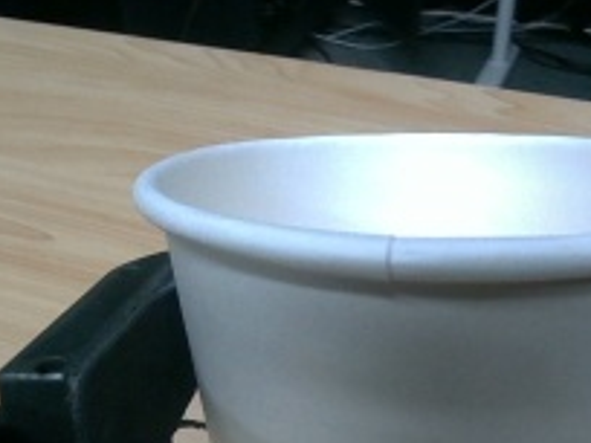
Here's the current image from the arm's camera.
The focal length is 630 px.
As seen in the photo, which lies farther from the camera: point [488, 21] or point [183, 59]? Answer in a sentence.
It's point [488, 21].
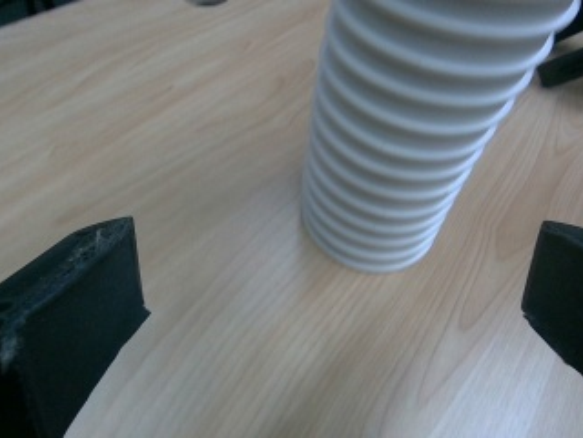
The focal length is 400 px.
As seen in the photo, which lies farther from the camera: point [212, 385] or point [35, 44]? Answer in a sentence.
It's point [35, 44].
